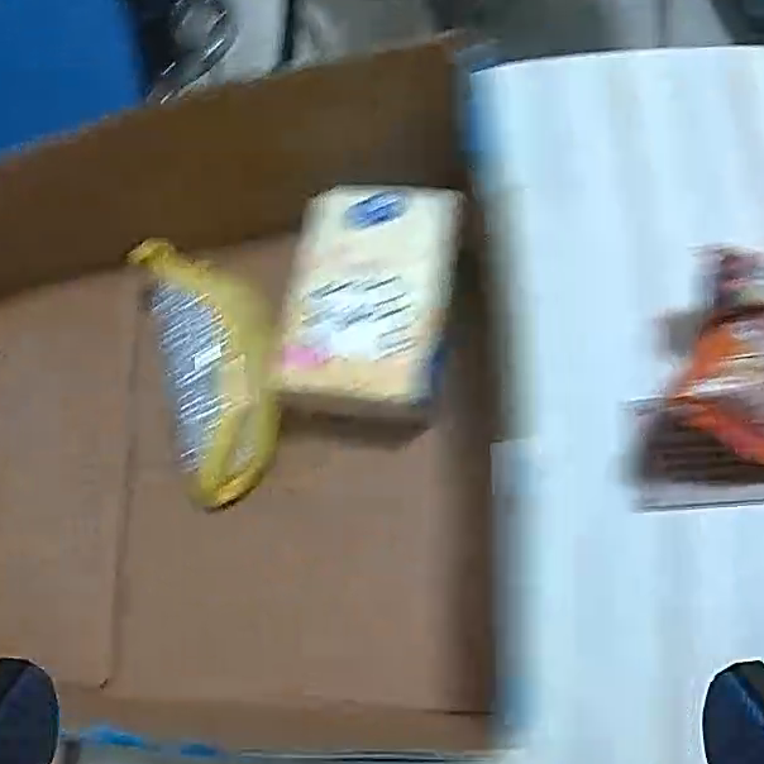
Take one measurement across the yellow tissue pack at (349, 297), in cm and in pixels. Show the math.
Real size ≈ 6.6 cm
Edge pixels: (288, 288), (448, 312)
Size in the image = √((448 - 288)² + (312 - 288)²) = 162 px
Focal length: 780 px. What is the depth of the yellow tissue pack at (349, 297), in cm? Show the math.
Distance from the camera = focal length · real size / size in the image = 780 · 6.6 / 162 = 31.8 cm
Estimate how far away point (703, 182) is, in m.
0.33
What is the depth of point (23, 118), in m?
0.75
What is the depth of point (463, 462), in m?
0.32
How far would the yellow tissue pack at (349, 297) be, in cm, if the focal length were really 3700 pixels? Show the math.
Distance from the camera = focal length · real size / size in the image = 3700 · 6.6 / 162 = 150.7 cm
